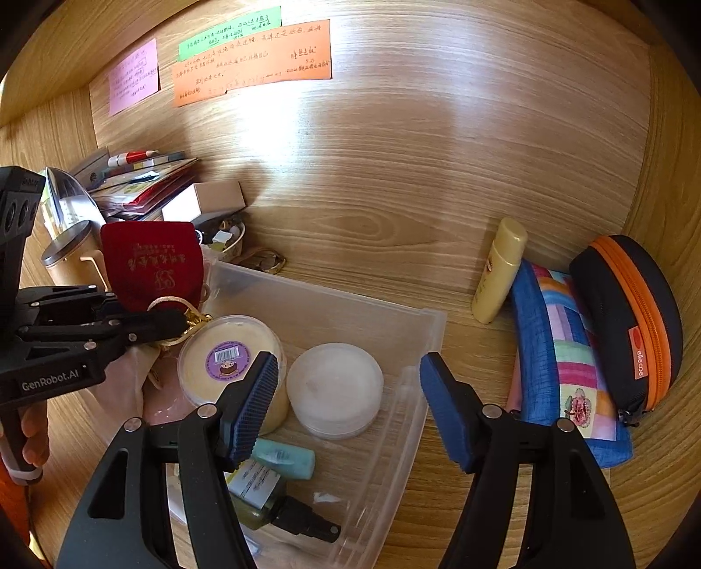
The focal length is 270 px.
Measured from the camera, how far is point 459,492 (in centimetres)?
13.3

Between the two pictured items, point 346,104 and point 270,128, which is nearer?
point 346,104

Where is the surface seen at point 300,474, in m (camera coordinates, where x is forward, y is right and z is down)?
(0.138, -0.028, 0.114)

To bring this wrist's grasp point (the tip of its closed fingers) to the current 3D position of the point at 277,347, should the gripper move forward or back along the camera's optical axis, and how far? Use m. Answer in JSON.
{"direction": "forward", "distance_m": 0.022}

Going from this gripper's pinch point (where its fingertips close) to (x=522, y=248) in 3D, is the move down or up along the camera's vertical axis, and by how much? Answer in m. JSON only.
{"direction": "up", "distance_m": 0.070}

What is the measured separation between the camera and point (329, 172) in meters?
0.25

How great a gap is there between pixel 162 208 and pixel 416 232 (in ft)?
0.93

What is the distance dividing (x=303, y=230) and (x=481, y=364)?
0.23 m

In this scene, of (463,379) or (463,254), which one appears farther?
(463,254)

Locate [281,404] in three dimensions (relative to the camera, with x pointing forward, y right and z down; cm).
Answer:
(16.1, -4.2, 7.4)

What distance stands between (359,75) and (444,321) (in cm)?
21.2

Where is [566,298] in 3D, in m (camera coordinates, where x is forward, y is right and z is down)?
(0.171, 0.185, 0.007)

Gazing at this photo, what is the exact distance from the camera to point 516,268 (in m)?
0.19

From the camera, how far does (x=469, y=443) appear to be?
6.2cm

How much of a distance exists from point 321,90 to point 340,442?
0.29m

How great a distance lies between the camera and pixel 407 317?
163 millimetres

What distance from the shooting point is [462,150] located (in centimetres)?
19.9

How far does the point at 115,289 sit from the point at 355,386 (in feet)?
0.53

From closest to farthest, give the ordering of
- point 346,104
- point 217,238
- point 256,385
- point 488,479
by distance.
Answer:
point 488,479 → point 256,385 → point 346,104 → point 217,238

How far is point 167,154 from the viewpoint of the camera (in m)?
0.25

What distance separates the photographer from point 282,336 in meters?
0.23

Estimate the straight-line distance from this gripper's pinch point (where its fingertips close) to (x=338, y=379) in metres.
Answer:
0.05

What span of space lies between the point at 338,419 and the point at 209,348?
9.1 centimetres

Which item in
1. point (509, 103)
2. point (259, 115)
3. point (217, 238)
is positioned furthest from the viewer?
point (217, 238)

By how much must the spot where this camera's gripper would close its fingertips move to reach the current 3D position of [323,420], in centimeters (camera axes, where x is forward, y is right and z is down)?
(2.6, -1.6, 4.5)

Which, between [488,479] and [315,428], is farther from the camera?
[315,428]

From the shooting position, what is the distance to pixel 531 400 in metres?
0.13
